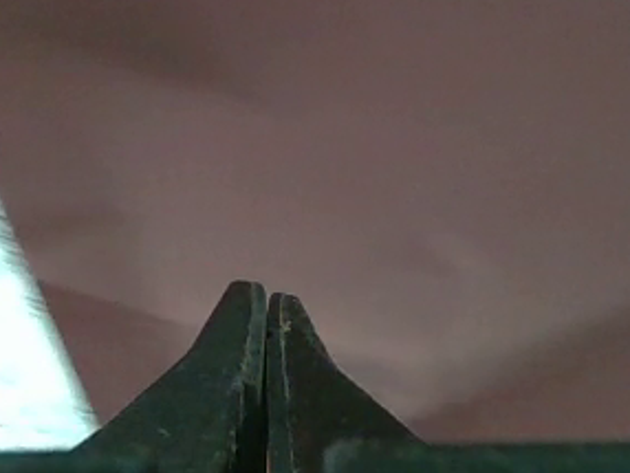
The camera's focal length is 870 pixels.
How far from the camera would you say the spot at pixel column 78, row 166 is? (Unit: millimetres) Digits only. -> 179
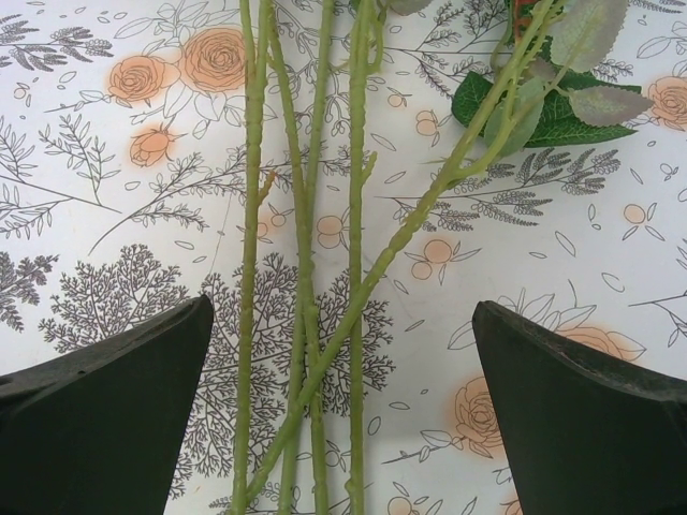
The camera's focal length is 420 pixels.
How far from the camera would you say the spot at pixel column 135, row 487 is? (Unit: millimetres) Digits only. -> 98
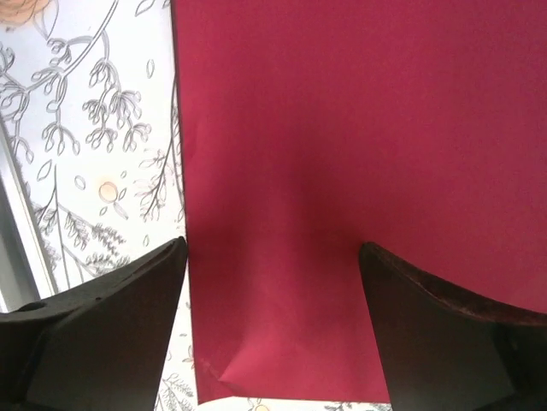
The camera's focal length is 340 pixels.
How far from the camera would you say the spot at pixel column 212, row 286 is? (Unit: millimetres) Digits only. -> 161
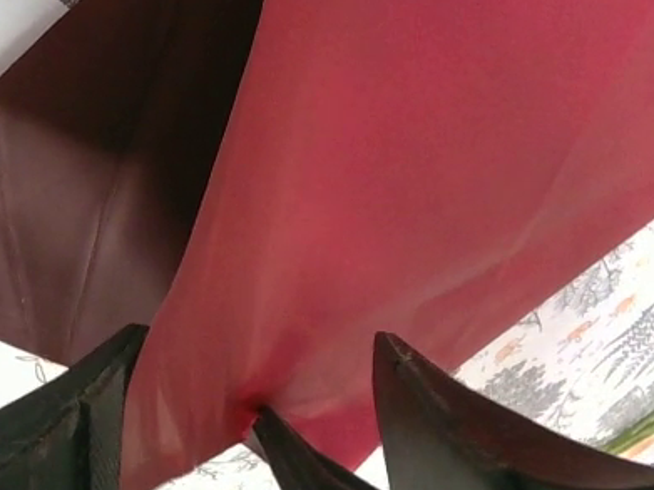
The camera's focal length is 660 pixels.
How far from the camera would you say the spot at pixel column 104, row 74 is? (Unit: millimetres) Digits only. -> 147
